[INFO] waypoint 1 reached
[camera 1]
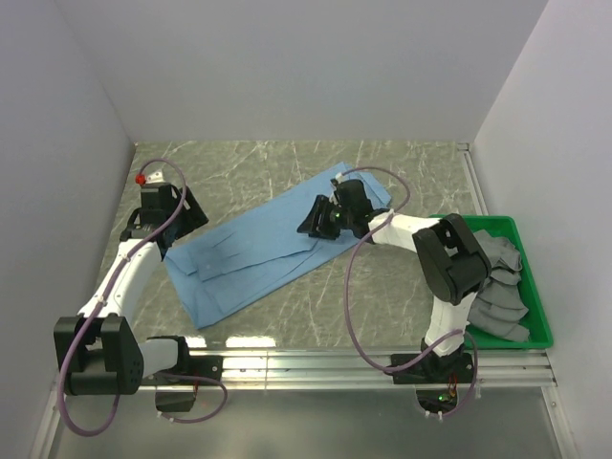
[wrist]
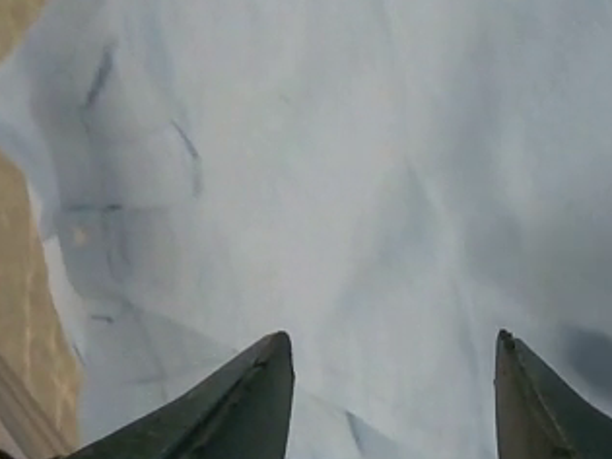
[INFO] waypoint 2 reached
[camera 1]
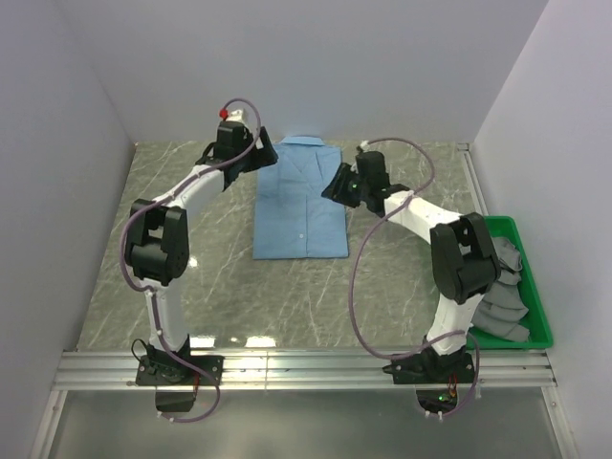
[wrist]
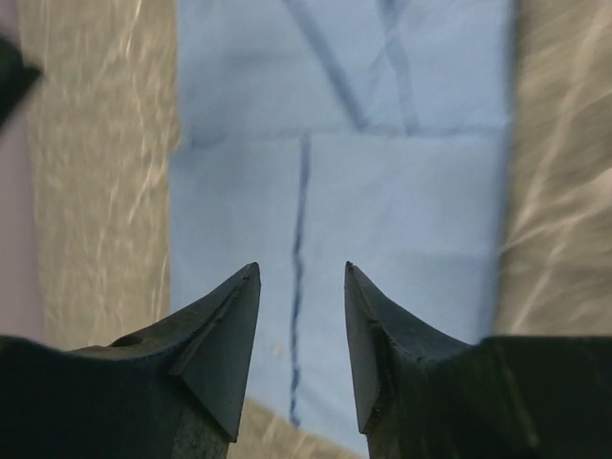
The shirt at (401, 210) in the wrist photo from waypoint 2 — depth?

Approx. 22.5 cm

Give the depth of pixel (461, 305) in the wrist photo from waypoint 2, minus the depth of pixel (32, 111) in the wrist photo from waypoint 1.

-21.9 cm

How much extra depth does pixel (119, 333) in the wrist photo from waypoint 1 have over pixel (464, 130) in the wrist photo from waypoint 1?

Approx. 22.8 cm

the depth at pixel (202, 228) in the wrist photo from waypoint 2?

Approx. 34.1 cm

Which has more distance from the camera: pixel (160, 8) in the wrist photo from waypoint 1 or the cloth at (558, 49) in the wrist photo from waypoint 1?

Pixel (160, 8) in the wrist photo from waypoint 1

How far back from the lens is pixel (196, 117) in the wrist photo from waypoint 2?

Approx. 33.0 cm

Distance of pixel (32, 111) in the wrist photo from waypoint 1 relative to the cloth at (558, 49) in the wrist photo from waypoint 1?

Approx. 33.8 cm

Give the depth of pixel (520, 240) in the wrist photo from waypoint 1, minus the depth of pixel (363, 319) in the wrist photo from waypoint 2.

7.1 cm

